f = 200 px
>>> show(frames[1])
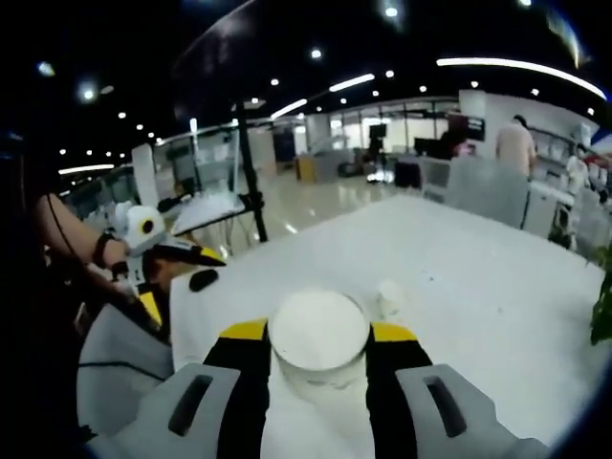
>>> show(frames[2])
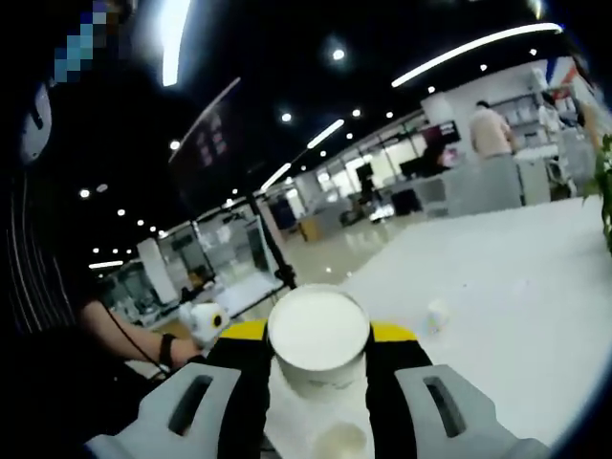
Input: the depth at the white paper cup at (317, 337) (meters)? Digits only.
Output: 0.09
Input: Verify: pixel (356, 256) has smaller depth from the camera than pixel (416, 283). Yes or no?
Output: No
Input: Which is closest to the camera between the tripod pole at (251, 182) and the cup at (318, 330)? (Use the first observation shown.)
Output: cup
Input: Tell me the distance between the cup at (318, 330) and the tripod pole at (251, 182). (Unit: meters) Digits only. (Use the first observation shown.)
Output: 0.75
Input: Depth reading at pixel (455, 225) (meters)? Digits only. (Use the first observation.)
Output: 0.68
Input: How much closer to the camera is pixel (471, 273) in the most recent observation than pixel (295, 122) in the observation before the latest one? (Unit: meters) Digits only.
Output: 4.75
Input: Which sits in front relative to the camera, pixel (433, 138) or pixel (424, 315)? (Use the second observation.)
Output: pixel (424, 315)
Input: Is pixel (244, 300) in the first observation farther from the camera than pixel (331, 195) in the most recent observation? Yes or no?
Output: No
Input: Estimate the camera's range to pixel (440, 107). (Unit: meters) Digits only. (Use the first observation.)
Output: 3.91
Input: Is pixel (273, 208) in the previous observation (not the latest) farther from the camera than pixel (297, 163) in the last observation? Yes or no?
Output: No
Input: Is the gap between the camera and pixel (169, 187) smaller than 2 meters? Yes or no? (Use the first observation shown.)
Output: No
